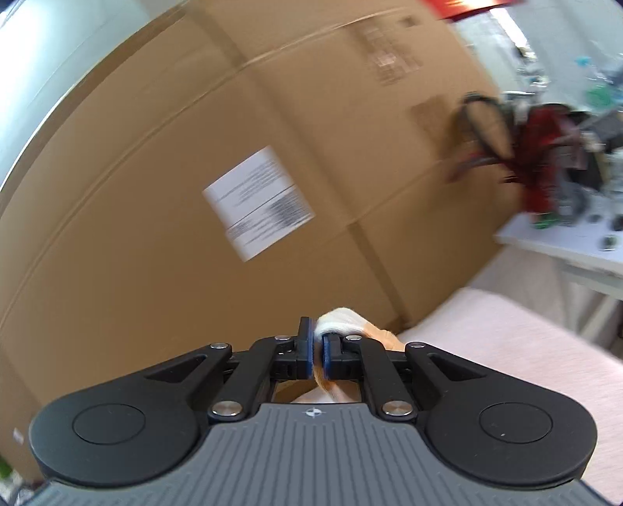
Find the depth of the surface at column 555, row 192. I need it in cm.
about 23.8 cm
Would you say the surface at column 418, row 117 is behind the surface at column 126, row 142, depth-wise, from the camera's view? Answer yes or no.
yes
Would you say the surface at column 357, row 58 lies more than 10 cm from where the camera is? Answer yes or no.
yes
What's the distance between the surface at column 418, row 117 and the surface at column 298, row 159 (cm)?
about 15.7 cm
